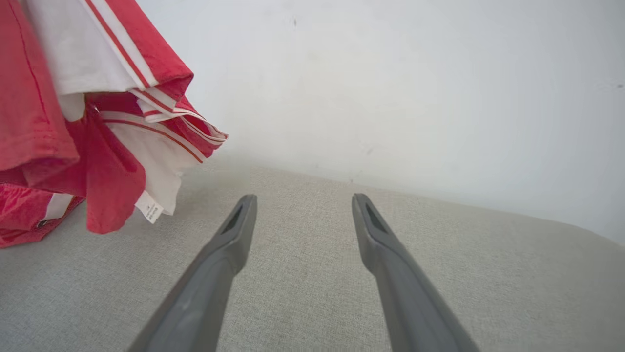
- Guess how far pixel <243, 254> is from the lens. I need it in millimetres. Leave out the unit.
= 84
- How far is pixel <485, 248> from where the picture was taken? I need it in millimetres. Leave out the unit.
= 310
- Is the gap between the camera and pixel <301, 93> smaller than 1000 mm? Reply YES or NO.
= YES
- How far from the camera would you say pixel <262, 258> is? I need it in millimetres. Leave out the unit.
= 277
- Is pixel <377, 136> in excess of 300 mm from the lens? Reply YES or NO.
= YES
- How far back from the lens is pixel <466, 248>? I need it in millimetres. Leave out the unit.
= 307
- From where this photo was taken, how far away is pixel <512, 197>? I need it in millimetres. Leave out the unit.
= 501
